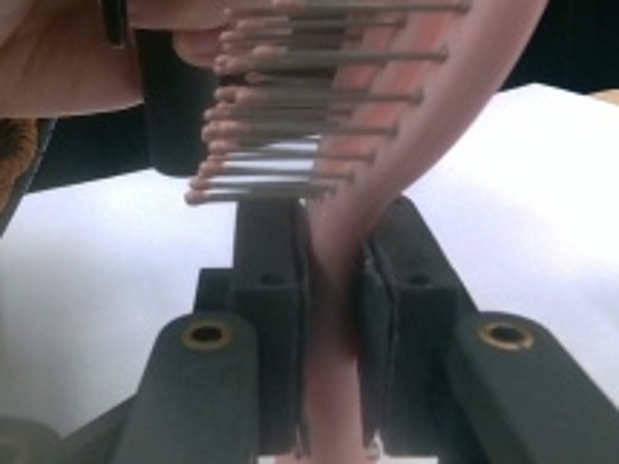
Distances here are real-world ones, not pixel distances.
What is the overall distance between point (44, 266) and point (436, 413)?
359mm

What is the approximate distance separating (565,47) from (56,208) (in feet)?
3.298

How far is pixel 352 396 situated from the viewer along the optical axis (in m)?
0.089

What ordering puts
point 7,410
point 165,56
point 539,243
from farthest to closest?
1. point 539,243
2. point 7,410
3. point 165,56

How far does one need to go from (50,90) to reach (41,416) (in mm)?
145

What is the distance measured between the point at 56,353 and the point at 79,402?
0.149 feet

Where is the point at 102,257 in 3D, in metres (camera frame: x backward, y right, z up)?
(-0.390, -0.131, -0.016)

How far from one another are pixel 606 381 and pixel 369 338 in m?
0.205

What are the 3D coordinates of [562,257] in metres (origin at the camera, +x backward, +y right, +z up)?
(-0.333, 0.130, -0.013)

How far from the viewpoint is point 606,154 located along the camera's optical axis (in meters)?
0.442

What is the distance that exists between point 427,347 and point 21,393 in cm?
25.8

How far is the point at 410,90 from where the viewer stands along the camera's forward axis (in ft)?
0.239

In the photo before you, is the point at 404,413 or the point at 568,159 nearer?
the point at 404,413

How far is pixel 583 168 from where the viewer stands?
0.425 metres

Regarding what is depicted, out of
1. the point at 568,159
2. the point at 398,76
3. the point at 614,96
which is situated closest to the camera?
the point at 398,76

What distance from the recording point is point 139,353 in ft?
0.981

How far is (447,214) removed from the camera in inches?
15.32

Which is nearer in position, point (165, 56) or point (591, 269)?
point (165, 56)

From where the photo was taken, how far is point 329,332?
8.8 centimetres

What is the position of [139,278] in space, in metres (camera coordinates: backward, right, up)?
(-0.362, -0.099, -0.027)

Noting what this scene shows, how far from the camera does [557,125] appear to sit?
1.643ft

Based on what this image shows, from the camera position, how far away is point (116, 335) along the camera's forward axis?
1.030ft

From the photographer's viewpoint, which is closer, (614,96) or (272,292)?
(272,292)
